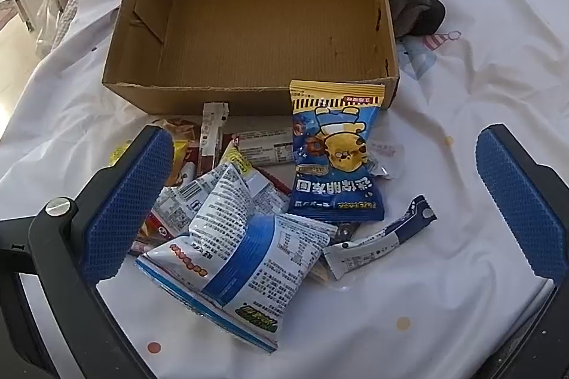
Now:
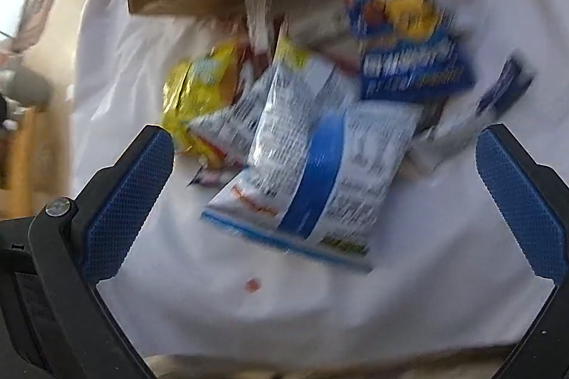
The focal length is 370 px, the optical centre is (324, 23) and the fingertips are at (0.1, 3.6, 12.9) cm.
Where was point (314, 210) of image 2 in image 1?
[239, 280]
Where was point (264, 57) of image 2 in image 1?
[209, 161]
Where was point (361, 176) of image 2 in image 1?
[284, 261]
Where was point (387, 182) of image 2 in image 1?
[302, 274]
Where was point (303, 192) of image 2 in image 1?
[233, 262]
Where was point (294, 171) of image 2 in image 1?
[230, 243]
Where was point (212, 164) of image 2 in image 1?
[143, 233]
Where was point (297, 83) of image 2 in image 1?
[242, 182]
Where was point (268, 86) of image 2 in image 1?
[217, 177]
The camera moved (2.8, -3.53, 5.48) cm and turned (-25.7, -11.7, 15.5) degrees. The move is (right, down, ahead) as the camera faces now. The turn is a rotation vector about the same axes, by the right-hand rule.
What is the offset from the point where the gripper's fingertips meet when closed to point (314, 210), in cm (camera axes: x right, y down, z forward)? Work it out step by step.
Match in image 1: (239, 280)
Lens distortion: too large to triangulate
Depth ~ 18.0 cm
Right of the camera ~ -0.5 cm
Down from the camera ~ 10.0 cm
Offset = (right, down, depth) - fingertips = (-0.5, 10.0, 18.0) - (0.1, 3.6, 12.9) = (-0.6, 6.4, 5.1) cm
If I closed now, would that point be between the fingertips? no
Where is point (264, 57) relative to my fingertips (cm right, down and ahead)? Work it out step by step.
Match in image 1: (209, 161)
Lens distortion: too large to triangulate
Depth ~ 28.9 cm
Right of the camera = (x - centre x) * depth / focal length = (264 - 324) * 28.9 / 370 = -4.7 cm
Down from the camera = (y - centre y) * depth / focal length = (57 - 23) * 28.9 / 370 = 2.7 cm
Offset = (right, down, depth) - fingertips = (-4.7, 2.7, 28.9) - (0.1, 3.6, 12.9) = (-4.8, -0.9, 16.0) cm
If I closed now, would that point be between the fingertips? no
